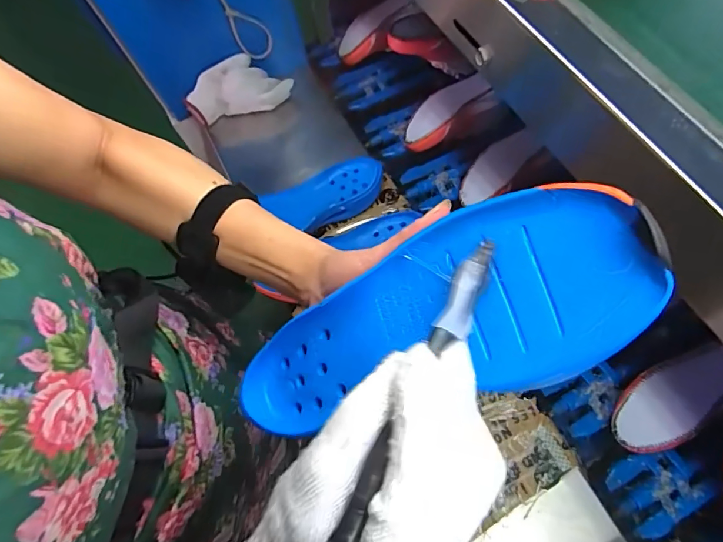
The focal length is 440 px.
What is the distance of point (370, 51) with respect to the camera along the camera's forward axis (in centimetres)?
90.6

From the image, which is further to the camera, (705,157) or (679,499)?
(679,499)

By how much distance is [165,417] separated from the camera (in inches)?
13.48

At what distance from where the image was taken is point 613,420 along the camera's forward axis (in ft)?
1.86

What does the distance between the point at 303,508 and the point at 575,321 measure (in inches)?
5.91

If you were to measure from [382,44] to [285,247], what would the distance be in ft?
2.30

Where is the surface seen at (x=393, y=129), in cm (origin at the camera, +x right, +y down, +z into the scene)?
(6.3, -26.3, 82.7)

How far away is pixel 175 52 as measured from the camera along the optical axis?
0.79 metres

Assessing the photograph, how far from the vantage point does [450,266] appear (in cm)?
25.2

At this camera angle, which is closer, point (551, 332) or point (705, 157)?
point (551, 332)

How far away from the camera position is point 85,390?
0.742 ft

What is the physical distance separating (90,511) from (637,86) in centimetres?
41.7

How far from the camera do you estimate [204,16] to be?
2.512 feet

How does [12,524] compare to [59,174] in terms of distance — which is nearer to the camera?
[12,524]

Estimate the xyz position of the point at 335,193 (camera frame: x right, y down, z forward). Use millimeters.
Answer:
(-40, -124, 726)

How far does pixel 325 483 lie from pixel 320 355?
0.12 meters

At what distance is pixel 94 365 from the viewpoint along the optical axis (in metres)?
0.23

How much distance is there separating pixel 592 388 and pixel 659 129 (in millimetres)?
429

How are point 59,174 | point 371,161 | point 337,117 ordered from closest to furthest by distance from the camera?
1. point 59,174
2. point 371,161
3. point 337,117

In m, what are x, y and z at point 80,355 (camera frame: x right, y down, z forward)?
(-0.135, 0.041, 0.225)

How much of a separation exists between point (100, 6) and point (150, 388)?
67.3 centimetres

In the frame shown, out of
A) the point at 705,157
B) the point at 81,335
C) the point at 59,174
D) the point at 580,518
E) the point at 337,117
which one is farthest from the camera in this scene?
the point at 337,117

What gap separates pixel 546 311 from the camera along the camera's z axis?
213 mm
